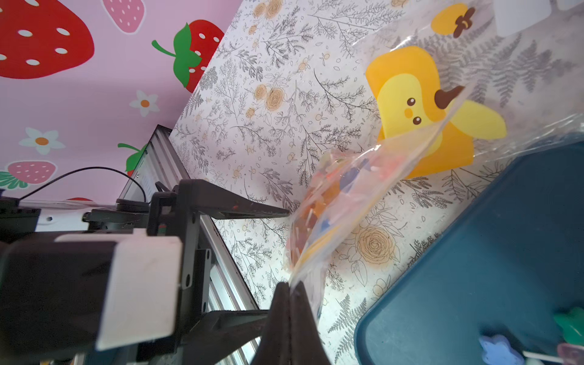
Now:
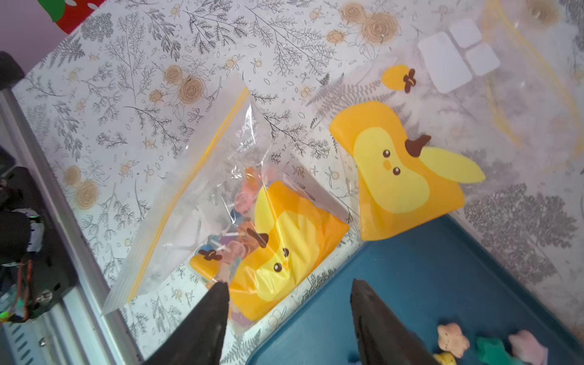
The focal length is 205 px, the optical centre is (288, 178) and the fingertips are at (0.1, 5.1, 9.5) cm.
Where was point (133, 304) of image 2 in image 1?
[253, 276]
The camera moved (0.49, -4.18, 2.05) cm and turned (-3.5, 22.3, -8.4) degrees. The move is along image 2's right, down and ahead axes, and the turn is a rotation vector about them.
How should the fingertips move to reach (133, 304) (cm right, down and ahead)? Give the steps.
Same point in image 1: (253, 276)
Lens distortion: small
Corrected for the turn = (253, 276) rotated by (3.5, -22.3, 8.4) degrees = (146, 263)
Disparity in y = 263 - 304 = -41 px
Pixels from centre = 263 - 178 = 85 px
Depth = (focal length * move down - pixels from centre * move ahead) / disparity = (205 * (-4.18) - 85 * 2.05) / (-41) = (-856.9 - 174.25) / (-41) = -1031.15 / (-41) = 25.2 cm
Right of the camera ~ -19.1 cm
Down from the camera ~ 14.5 cm
Offset = (right, down, depth) - fingertips = (-19.1, 14.5, 25.2) - (0.1, 5.1, 9.5) = (-19.2, 9.4, 15.7) cm
If I closed now, would that point be between the fingertips? no
